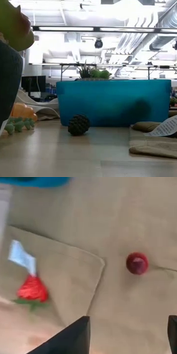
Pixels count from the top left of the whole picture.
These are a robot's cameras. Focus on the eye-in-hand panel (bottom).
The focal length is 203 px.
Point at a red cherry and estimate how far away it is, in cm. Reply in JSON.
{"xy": [138, 263], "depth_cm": 20.8}
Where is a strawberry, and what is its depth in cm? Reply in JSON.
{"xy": [32, 289], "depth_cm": 22.6}
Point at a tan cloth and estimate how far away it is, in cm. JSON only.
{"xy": [171, 234], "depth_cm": 20.8}
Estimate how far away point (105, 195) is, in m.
0.200
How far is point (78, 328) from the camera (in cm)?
8.8
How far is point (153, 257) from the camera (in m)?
0.218
